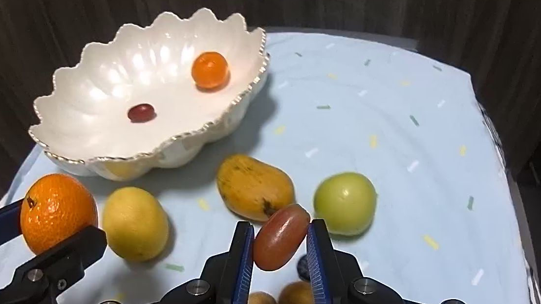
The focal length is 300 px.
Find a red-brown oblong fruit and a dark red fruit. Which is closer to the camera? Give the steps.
Red-brown oblong fruit: pixel (281, 236), depth ≈ 11.2 cm
Dark red fruit: pixel (143, 112), depth ≈ 31.2 cm
Comparison: 11.2 < 31.2
Closer: red-brown oblong fruit
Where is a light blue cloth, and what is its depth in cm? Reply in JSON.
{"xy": [401, 121], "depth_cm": 30.3}
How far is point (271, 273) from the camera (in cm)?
20.7
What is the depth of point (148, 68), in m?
0.384
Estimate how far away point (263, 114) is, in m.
0.325
